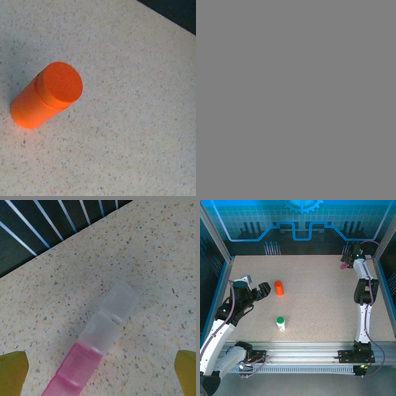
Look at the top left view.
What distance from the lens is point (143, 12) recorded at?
64.5 cm

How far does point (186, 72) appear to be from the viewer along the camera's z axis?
65.7cm

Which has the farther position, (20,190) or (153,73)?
(153,73)

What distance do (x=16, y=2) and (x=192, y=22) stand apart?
47.5cm

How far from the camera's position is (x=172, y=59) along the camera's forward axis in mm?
641

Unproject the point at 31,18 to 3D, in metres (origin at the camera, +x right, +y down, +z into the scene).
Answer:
(-0.113, -0.135, 0.439)

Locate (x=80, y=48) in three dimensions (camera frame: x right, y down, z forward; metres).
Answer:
(-0.033, -0.090, 0.480)

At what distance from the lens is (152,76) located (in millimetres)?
572

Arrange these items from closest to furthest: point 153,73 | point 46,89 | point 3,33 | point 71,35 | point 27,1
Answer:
point 46,89 → point 3,33 → point 27,1 → point 71,35 → point 153,73

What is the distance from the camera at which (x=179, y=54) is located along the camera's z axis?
2.194 feet

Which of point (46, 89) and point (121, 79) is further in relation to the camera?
point (121, 79)

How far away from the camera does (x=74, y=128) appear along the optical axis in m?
0.410

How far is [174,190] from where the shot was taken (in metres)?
0.488

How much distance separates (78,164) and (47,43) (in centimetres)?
20.3

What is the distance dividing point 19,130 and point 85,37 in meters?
0.226

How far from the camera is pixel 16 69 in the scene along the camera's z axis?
38.8 centimetres

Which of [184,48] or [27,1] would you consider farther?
[184,48]

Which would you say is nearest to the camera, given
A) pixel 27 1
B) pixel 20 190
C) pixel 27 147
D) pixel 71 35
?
pixel 20 190

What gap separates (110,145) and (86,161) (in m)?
0.058

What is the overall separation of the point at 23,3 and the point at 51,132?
0.228 metres

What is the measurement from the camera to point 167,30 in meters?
0.678

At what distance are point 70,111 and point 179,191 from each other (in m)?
0.253

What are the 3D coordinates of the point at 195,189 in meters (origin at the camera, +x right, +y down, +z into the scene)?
(0.184, 0.173, 0.522)
